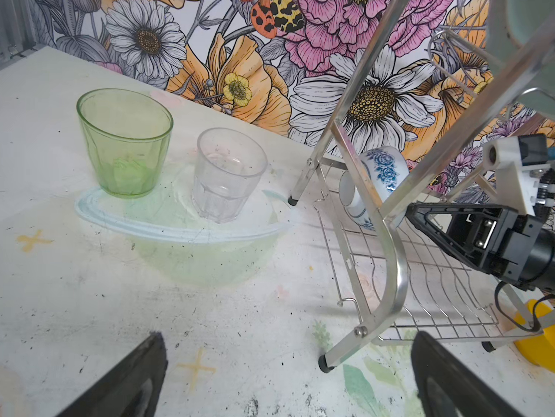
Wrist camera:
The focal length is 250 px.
Which direction, right or left, gets the blue-and-white bowl at (x=384, y=162) over to the green tumbler? left
Moving forward 8 centimetres, would the gripper's fingertips stop short of the green tumbler? yes
Would a 20 centimetres advance of the gripper push its fingertips past the spot where they're even with the blue-and-white bowl at (x=384, y=162)? no
